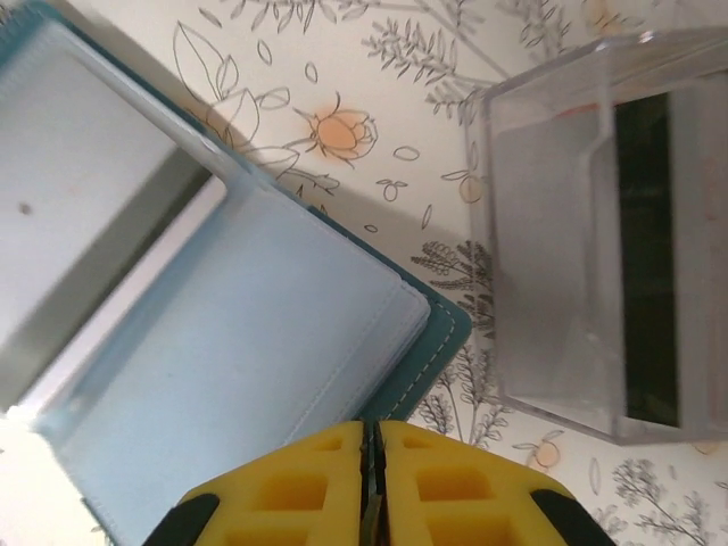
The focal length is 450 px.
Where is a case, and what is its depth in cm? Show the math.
Pixel: (605, 141)
Endpoints: (598, 41), (598, 436)
Span in the image = 436 - 41 = 395 px
Real span ≈ 10.2 cm
Distance from the camera = focal length × real span / span in the image = 450 × 10.2 / 395 = 11.6 cm
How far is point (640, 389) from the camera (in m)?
0.116
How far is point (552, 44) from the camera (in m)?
0.153
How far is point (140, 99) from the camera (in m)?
0.120
